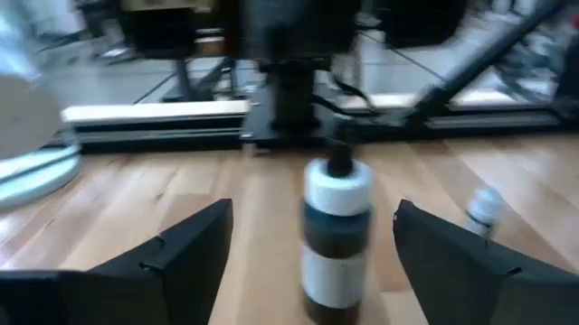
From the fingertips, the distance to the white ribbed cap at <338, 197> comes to 0.6 inches.
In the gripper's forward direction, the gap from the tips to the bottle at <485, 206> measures 3.2 inches.
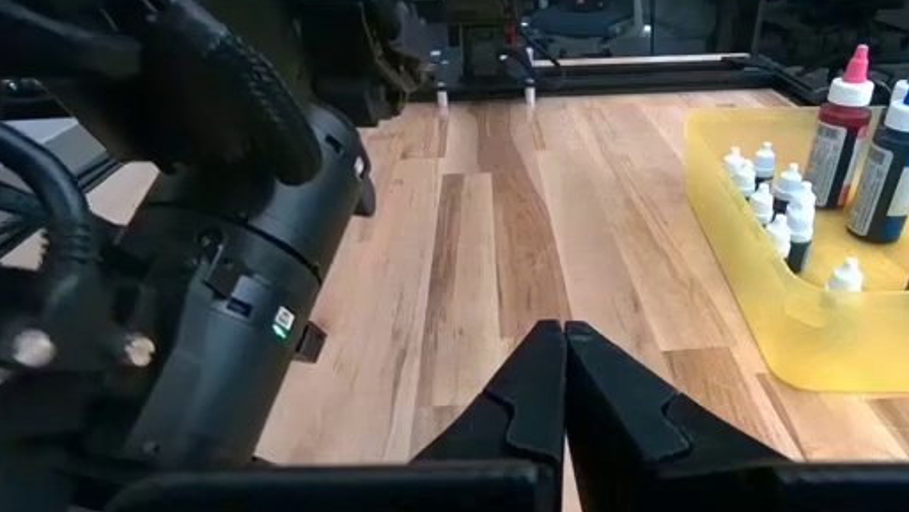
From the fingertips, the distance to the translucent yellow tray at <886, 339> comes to 9.1 inches.
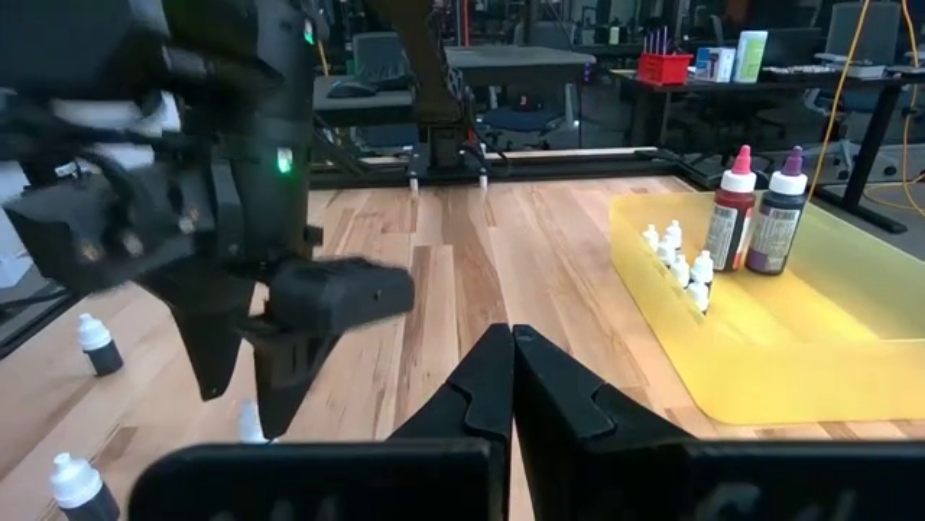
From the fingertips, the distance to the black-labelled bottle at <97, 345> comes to 13.5 inches.
